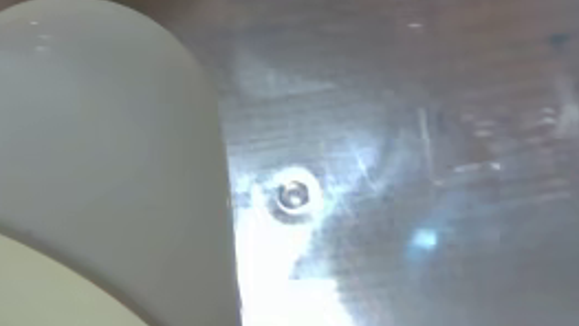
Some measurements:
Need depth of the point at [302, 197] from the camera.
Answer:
21.2 cm
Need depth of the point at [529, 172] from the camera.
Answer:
21.3 cm
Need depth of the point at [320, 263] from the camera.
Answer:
22.1 cm
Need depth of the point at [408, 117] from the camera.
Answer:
20.4 cm
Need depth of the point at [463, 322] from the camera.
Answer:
23.3 cm
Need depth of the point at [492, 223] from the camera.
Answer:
21.9 cm
